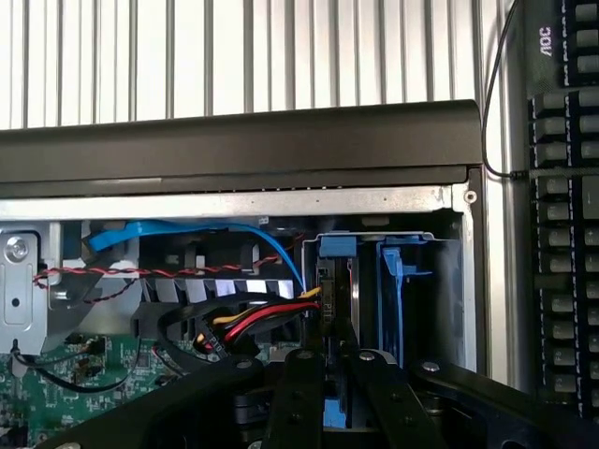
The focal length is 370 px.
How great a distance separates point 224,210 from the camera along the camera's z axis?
6.45 inches

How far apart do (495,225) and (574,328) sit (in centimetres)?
9.4

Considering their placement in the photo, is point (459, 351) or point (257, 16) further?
point (257, 16)

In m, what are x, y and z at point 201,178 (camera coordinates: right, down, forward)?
(-0.044, -0.023, 0.166)

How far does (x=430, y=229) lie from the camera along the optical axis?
0.547 feet

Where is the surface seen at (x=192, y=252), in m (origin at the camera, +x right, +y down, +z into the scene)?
(-0.067, 0.015, 0.231)

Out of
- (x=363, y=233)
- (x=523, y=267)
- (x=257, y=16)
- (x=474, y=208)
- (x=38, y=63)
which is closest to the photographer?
(x=474, y=208)

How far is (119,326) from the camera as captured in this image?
0.346m

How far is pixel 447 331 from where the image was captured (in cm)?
19.3

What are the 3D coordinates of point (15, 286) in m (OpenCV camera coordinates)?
(-0.202, 0.041, 0.259)

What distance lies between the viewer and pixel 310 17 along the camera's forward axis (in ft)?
1.126

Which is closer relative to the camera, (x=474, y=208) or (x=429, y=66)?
(x=474, y=208)

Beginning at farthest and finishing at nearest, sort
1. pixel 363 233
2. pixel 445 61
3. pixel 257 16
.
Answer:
pixel 257 16 → pixel 445 61 → pixel 363 233

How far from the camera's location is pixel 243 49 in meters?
0.352

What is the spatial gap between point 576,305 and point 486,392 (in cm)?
23.8

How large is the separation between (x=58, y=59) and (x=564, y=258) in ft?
1.649

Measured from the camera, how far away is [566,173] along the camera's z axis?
0.274 metres

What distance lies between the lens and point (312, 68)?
1.120 ft

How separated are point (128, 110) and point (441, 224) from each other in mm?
333

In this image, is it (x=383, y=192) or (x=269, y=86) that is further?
(x=269, y=86)

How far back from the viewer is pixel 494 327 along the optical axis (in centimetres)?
30.3

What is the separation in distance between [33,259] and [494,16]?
1.369 ft

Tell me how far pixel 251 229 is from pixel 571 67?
272 mm
